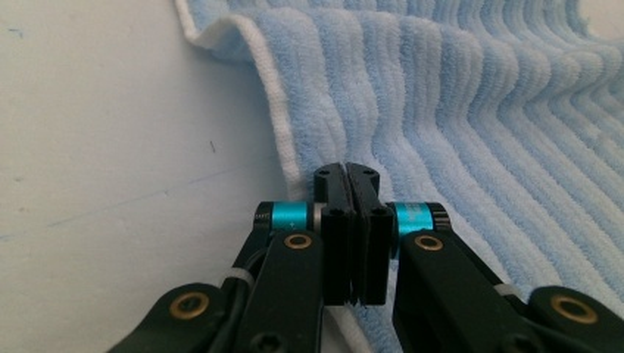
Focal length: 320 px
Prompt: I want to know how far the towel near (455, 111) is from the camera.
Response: roughly 151 mm

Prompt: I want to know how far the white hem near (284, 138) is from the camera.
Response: roughly 98 mm

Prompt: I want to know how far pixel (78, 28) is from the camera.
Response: roughly 137 mm

